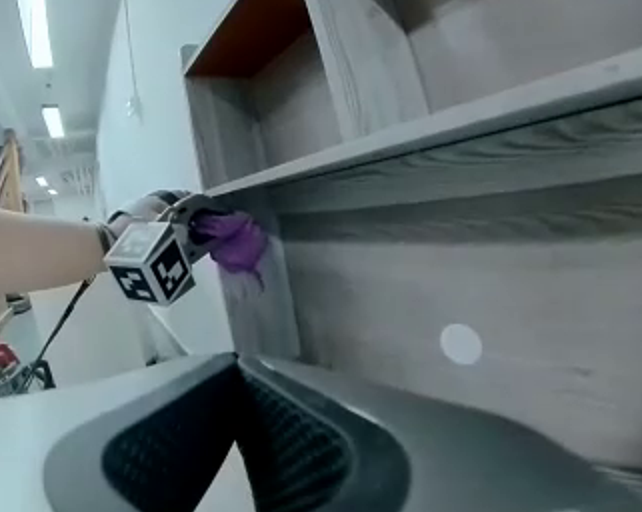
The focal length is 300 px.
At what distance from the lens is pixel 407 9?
259 millimetres

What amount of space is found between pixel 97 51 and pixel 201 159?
2.973m

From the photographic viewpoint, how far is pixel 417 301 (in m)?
0.371

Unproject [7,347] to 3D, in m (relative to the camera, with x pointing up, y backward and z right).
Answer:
(-0.373, -0.679, -1.017)

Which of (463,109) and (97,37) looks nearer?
(463,109)

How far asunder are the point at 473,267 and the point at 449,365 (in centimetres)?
12.6

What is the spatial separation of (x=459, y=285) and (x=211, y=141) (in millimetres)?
402

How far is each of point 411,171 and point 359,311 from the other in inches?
8.44

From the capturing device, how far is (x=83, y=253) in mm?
284

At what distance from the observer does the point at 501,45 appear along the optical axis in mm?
220

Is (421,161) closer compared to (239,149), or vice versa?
(421,161)

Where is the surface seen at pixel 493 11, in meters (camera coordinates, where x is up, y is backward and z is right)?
(0.205, -0.210, 0.169)

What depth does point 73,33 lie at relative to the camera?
5.092 ft

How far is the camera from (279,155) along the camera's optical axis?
18.79 inches

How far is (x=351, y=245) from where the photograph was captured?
16.57 inches

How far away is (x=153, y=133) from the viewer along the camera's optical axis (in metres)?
1.036

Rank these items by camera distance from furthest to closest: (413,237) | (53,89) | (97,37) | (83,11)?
(53,89) → (97,37) → (83,11) → (413,237)

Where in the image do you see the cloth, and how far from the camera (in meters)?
[231,241], 0.431 meters
